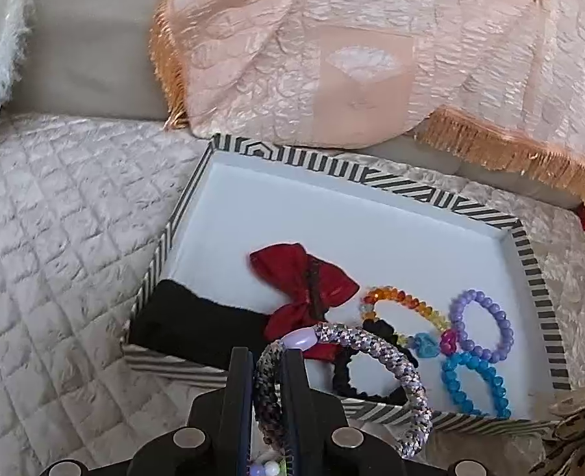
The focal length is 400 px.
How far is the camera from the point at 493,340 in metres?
0.308

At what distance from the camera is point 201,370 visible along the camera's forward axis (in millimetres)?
209

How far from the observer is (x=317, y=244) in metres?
0.338

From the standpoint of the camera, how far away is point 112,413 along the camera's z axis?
0.207 metres

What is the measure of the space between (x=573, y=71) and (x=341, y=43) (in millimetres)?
295

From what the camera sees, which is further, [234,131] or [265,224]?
[234,131]

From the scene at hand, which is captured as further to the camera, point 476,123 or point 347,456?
point 476,123

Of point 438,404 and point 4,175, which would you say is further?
point 4,175

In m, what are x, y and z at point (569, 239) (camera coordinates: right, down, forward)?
(0.389, -0.005, 0.466)

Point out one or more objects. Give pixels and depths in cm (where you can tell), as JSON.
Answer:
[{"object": "black band", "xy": [197, 322]}, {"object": "striped box", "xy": [537, 289], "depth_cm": 33.0}, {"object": "red bow", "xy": [304, 284], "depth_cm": 28.4}, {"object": "woven purple-grey bangle", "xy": [391, 374]}]

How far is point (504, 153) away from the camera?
44.0cm

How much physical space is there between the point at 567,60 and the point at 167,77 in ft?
1.543

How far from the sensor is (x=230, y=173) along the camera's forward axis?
0.376 meters

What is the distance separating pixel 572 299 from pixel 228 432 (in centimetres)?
45.3

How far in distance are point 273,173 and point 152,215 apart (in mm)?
124

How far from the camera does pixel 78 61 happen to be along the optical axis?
0.408 m

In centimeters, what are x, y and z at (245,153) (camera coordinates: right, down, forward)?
(-4.4, -8.1, 37.5)

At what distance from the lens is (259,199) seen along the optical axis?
362 millimetres
